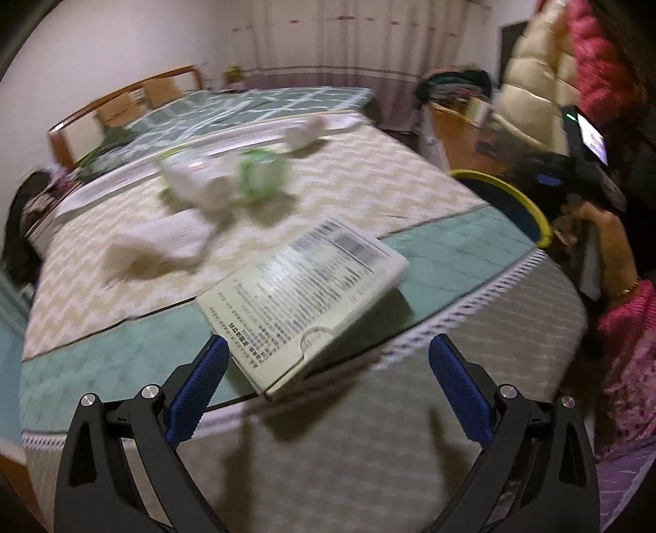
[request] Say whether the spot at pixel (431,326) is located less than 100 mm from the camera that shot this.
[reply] no
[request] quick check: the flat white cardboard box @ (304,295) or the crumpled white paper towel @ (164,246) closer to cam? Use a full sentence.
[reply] Between the flat white cardboard box @ (304,295) and the crumpled white paper towel @ (164,246), the one closer to the camera is the flat white cardboard box.
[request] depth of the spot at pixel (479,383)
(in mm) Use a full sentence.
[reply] Along the camera's viewing axis, the spot at pixel (479,383) is 69 mm out.
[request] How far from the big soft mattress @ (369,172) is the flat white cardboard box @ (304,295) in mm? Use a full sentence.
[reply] The distance from the flat white cardboard box @ (304,295) to the big soft mattress @ (369,172) is 224 mm.
